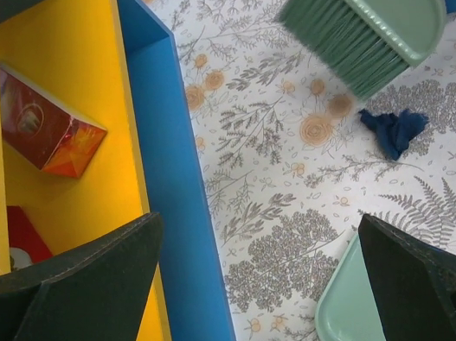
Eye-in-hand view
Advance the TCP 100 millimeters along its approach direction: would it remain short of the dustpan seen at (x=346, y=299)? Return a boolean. false
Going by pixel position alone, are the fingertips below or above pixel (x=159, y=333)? above
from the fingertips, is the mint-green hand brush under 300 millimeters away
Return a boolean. true
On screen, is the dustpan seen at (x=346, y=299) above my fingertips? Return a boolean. false
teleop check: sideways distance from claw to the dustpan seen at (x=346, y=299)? right 92 millimeters
